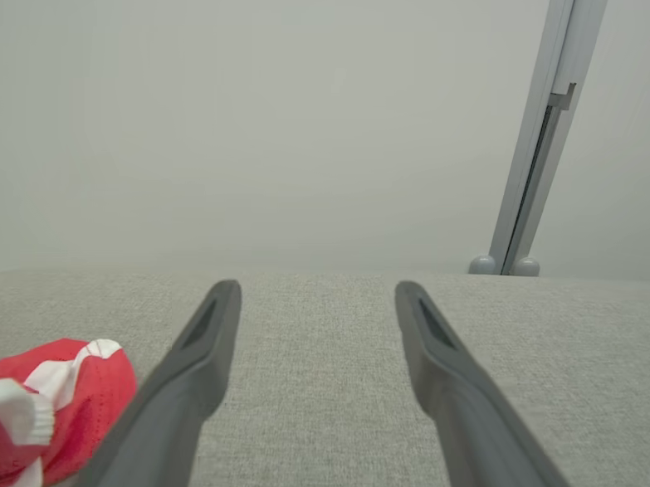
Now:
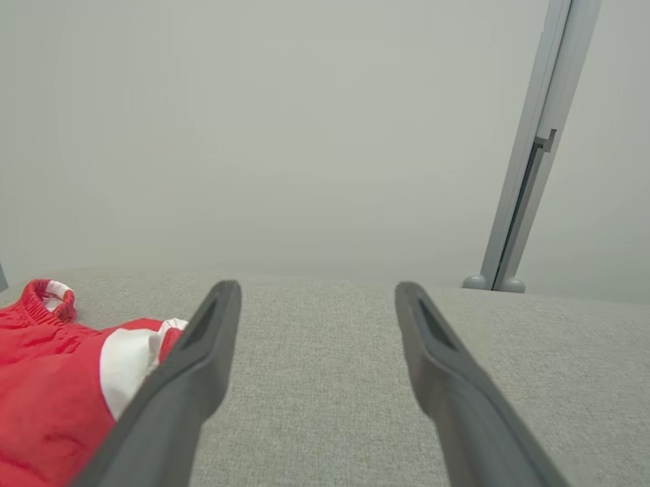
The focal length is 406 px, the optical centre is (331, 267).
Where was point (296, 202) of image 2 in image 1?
[276, 182]
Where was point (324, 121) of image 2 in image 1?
[303, 84]
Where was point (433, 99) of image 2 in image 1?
[432, 53]
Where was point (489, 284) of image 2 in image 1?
[498, 265]
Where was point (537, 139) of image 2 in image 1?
[553, 97]
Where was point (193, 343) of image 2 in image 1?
on the gripper
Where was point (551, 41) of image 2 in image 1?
out of view
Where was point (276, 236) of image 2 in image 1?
[255, 223]
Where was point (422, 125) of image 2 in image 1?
[420, 85]
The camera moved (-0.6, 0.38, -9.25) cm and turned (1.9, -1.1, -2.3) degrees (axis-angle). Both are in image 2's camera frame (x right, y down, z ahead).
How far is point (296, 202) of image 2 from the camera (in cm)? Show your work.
In image 1: (276, 182)
Lens distortion: small
With the camera's turn undone = (276, 182) rotated by (-1.9, 1.1, 2.3) degrees = (287, 194)
Shift in x = 287 - 296 = -9 px, too small to triangulate
Depth by eye: about 71.1 cm
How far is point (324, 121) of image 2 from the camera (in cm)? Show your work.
In image 1: (303, 84)
Lens distortion: small
With the camera's turn undone = (303, 84) rotated by (-1.9, 1.1, 2.3) degrees = (318, 99)
Shift in y = 99 - 121 = -22 px
Pixels from centre = 99 - 267 = -168 px
Depth = (focal length * move down - pixels from centre * move ahead) / shift = (406 * 0.38 - (-168) * (-9.25)) / (-22) = (154.28 - 1554) / (-22) = -1399.72 / (-22) = 63.6 cm
